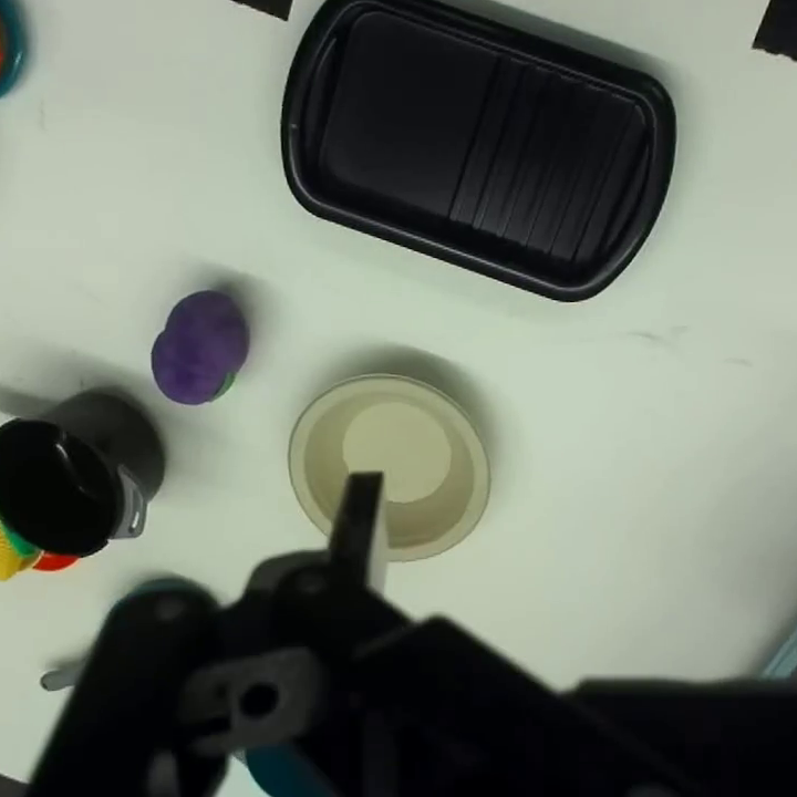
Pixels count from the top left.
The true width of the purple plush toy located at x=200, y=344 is 2.4 inches.
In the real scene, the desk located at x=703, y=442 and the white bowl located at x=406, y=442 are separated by 8.9 inches, point to point.
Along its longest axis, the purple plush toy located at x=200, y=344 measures 3.5 inches.
